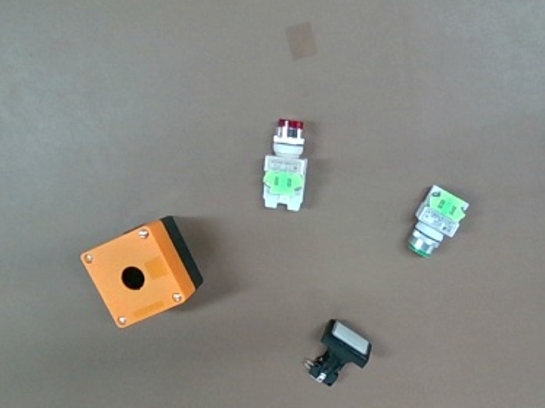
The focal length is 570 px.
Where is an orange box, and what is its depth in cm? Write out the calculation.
Pixel: (143, 274)
Edge pixels: (99, 293), (189, 251)
Size in the image = √((189 − 99)² + (293 − 251)²) = 99 px
Actual size ≈ 9.0 cm
Depth = focal length × actual size ÷ size in the image = 570 × 9.0 ÷ 99 = 51.8 cm
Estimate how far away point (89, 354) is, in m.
0.593
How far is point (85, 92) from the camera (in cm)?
53.1
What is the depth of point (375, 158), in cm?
53.7
